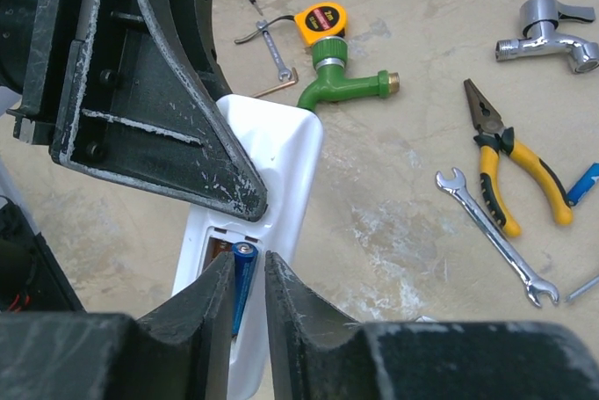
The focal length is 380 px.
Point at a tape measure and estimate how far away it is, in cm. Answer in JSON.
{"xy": [321, 19], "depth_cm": 44.4}
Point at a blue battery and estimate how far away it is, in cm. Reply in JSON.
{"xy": [244, 250], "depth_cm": 15.2}
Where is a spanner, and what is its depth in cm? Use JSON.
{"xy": [539, 286], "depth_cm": 29.4}
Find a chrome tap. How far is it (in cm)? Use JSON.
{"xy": [542, 10], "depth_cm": 36.4}
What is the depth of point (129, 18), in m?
0.142
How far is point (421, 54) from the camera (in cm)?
41.3
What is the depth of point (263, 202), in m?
0.144
